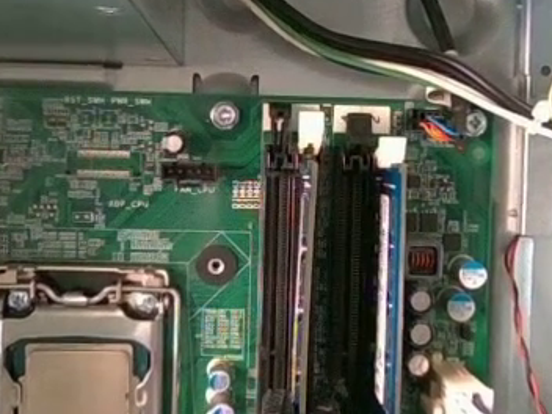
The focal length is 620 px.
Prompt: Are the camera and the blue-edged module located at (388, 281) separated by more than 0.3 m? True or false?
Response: false

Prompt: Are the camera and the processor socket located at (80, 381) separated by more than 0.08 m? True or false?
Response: true

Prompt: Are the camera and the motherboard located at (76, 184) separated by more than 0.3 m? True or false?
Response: false

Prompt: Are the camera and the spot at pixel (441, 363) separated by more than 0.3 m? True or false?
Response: false

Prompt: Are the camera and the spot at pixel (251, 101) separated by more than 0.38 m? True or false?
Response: false

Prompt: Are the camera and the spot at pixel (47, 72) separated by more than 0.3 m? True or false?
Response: false

